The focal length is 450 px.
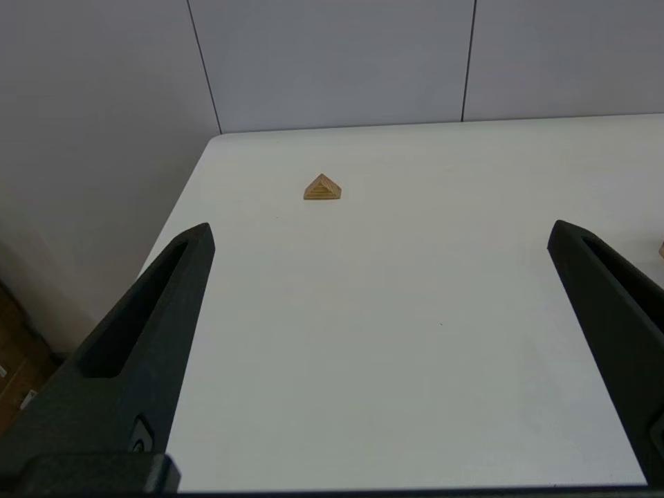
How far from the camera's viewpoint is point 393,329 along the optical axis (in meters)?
0.406

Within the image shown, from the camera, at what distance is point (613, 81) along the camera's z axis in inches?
26.49

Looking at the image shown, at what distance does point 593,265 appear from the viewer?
101mm

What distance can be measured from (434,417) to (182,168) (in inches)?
25.30

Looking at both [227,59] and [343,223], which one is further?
[227,59]

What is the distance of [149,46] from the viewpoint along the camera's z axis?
673 mm

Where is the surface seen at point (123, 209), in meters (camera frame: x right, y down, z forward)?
(-0.400, -0.075, 0.877)

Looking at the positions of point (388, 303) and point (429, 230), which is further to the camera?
point (429, 230)

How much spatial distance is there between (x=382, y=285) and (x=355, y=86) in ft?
1.251

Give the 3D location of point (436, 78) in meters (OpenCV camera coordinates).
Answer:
(0.162, -0.263, 0.684)

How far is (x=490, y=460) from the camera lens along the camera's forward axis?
307 millimetres

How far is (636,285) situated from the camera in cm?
9.3

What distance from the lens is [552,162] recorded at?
0.610 metres

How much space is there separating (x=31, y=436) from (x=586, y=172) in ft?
2.170

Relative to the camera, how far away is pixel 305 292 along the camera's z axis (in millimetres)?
452

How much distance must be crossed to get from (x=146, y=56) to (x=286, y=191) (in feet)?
1.030

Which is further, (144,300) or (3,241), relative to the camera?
(3,241)
